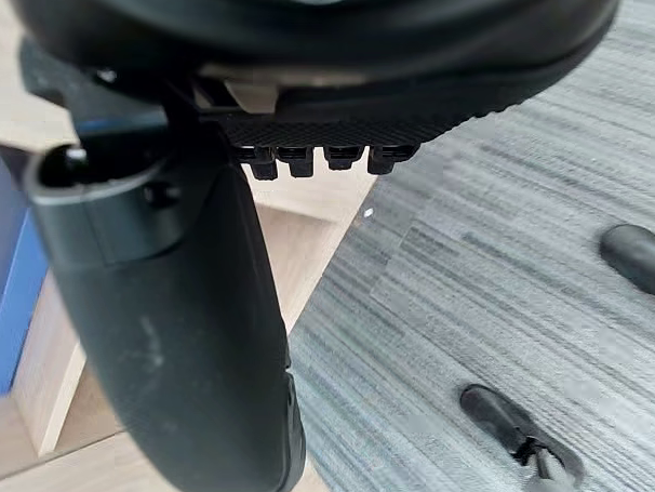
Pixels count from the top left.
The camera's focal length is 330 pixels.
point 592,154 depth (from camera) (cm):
49
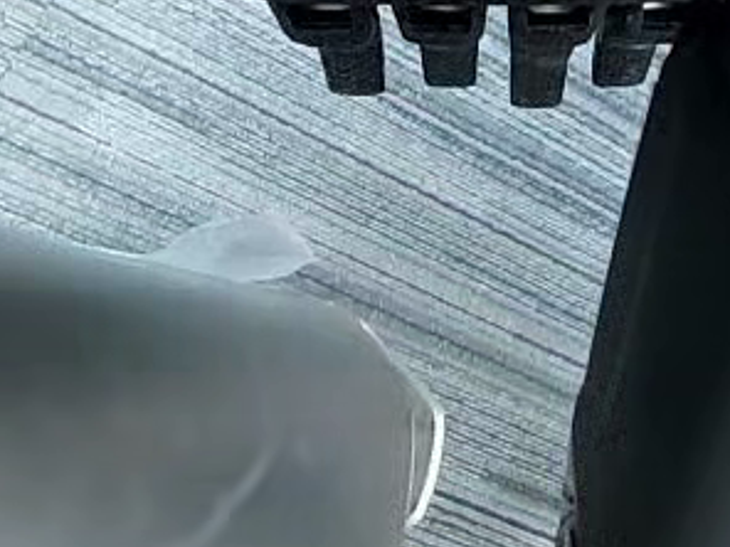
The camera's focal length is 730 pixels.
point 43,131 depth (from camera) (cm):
47
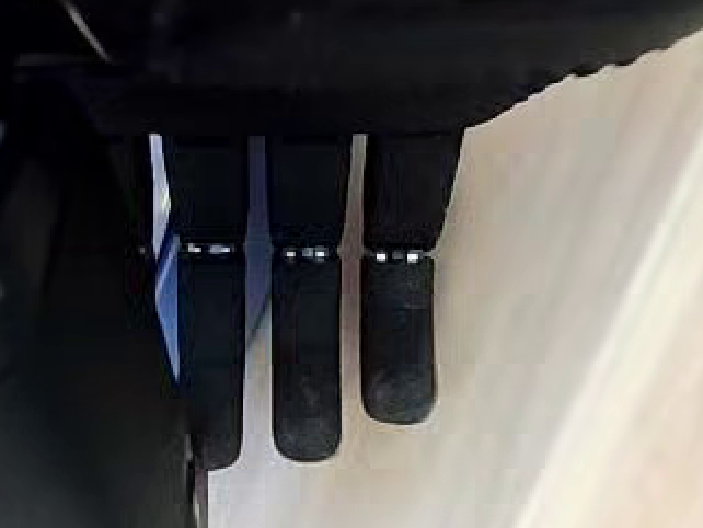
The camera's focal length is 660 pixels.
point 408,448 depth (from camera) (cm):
14
